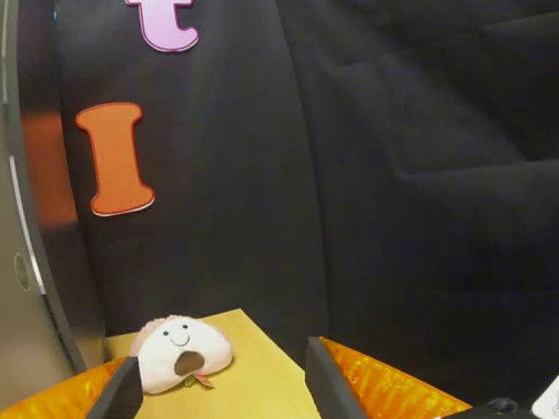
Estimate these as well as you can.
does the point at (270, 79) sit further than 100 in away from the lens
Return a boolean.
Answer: False
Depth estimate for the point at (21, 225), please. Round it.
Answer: Looks like 14 in.
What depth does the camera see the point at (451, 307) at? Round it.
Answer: 34 in from the camera.
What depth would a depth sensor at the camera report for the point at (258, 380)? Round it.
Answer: About 26 in from the camera.
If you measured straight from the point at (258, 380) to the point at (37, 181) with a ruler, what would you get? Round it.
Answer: Roughly 24 in in a straight line.
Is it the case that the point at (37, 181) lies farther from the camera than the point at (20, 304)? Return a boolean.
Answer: True
